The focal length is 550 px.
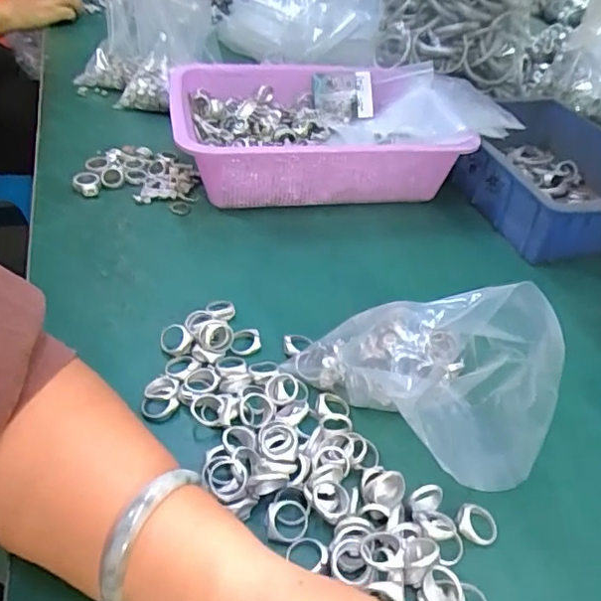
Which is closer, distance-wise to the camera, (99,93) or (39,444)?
(39,444)

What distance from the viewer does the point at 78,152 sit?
61.9 centimetres

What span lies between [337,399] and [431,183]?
30.1cm

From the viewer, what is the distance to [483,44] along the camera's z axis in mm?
683

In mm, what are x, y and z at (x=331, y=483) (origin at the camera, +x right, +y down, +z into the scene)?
(18, 108, 327)

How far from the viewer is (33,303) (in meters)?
0.291

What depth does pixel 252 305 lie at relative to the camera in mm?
466

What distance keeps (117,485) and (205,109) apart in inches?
17.96

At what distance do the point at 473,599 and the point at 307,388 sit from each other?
16.4 cm

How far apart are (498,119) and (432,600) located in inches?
19.42

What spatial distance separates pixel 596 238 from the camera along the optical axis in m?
0.516

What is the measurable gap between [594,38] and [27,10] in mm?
855

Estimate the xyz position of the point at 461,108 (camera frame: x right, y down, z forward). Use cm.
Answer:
(17.3, -20.6, 58.9)

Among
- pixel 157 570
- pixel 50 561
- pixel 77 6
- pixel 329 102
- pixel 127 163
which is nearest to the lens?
pixel 157 570

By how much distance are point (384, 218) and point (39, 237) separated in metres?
0.334

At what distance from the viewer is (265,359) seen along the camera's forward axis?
41.4cm

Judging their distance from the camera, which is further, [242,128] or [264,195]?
[242,128]

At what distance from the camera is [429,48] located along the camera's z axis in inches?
27.09

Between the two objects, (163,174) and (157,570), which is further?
(163,174)

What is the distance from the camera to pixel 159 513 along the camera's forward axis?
0.819 feet

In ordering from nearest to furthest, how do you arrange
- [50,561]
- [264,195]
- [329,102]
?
1. [50,561]
2. [264,195]
3. [329,102]

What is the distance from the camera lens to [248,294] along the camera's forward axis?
0.473 m

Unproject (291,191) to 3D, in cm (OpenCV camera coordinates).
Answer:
(-0.9, -10.7, 54.2)
